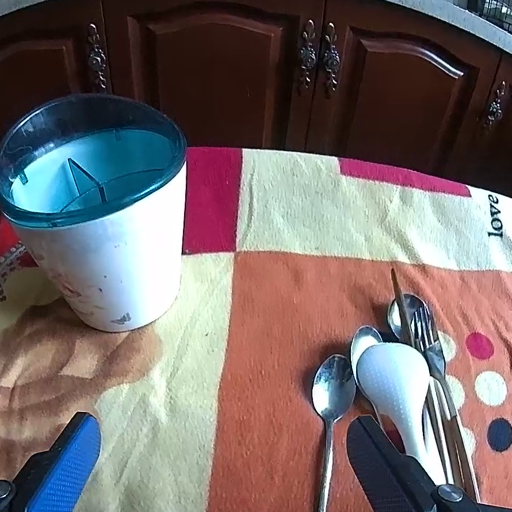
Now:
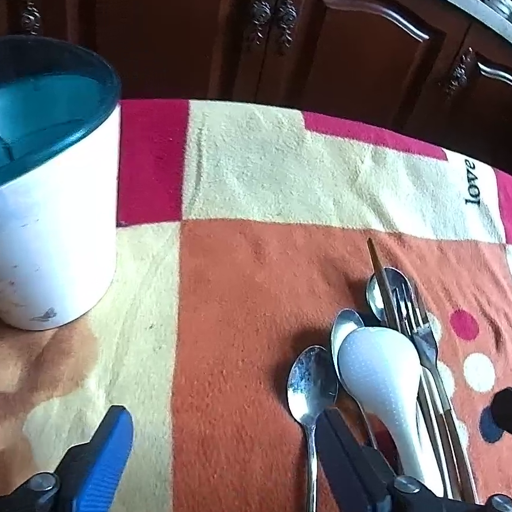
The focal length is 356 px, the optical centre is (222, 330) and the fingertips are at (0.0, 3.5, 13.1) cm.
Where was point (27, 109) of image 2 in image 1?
[112, 155]
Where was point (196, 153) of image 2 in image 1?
[248, 196]
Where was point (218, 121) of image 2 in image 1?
[266, 167]
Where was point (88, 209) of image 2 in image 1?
[163, 240]
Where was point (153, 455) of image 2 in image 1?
[199, 432]
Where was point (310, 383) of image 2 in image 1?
[332, 385]
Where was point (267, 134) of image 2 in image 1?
[308, 179]
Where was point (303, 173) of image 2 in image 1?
[338, 212]
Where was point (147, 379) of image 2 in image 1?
[200, 374]
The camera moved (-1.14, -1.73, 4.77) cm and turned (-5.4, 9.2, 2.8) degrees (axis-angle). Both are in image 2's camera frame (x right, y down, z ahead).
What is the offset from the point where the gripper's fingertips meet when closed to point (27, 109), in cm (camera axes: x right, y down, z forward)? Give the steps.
Same point in image 1: (112, 155)
Lens distortion: too large to triangulate
Depth by eye ≈ 14.6 cm
Right of the camera ≈ -10.8 cm
Down from the camera ≈ -12.2 cm
From the fingertips = (right, down, depth) − fingertips = (-10.8, -12.2, 14.6) − (0.0, 3.5, 13.1) = (-10.8, -15.7, 1.5) cm
Between the fingers? no
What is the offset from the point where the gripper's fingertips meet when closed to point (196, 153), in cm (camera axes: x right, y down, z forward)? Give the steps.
Same point in image 1: (248, 196)
Lens distortion: too large to triangulate
Depth by eye ≈ 24.0 cm
Right of the camera ≈ -1.9 cm
Down from the camera ≈ -13.1 cm
From the fingertips = (right, down, depth) − fingertips = (-1.9, -13.1, 24.0) − (0.0, 3.5, 13.1) = (-1.9, -16.6, 10.9) cm
Between the fingers? no
